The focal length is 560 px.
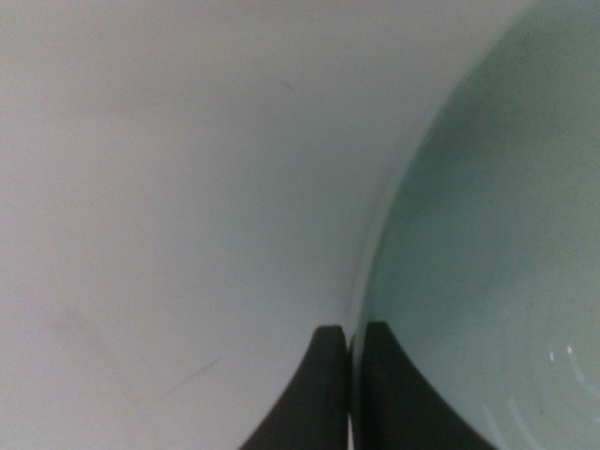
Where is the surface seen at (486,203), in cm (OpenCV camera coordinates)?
(4.6, -0.5, 13.8)

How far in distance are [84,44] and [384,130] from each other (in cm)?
10.3

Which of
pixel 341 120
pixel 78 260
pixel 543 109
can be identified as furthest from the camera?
pixel 341 120

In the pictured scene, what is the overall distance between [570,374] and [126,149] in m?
0.15

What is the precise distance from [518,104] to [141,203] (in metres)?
0.12

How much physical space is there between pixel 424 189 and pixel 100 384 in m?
0.12

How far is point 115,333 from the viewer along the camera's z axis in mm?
181

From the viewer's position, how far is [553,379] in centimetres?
14.7

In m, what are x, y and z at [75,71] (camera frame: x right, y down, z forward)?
(-0.070, -0.048, 0.184)

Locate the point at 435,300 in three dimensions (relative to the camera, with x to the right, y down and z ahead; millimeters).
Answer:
(34, 19, 139)

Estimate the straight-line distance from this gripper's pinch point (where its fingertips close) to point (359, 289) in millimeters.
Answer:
81

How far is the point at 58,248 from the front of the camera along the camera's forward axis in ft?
0.59

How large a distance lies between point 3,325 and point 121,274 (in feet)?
0.12

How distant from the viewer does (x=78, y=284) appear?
0.588 feet

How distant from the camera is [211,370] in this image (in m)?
0.19

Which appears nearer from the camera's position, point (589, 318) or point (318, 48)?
point (589, 318)

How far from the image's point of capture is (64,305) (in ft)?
0.58

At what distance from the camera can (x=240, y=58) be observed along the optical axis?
0.20 m

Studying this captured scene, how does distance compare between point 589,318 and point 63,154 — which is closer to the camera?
point 589,318

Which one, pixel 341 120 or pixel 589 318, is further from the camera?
pixel 341 120

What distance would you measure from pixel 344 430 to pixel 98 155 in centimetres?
12.5

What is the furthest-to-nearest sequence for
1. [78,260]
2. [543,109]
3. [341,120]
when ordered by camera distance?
[341,120], [78,260], [543,109]

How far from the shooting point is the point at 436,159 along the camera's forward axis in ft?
0.46

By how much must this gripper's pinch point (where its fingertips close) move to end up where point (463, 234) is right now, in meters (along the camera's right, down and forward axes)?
(0.027, -0.027, 0.020)

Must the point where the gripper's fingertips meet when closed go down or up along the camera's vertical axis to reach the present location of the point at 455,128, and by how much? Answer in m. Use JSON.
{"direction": "up", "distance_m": 0.053}

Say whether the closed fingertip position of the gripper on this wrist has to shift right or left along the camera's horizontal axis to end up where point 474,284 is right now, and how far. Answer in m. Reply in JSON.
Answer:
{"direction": "right", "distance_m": 0.031}

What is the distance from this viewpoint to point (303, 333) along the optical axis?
193 mm
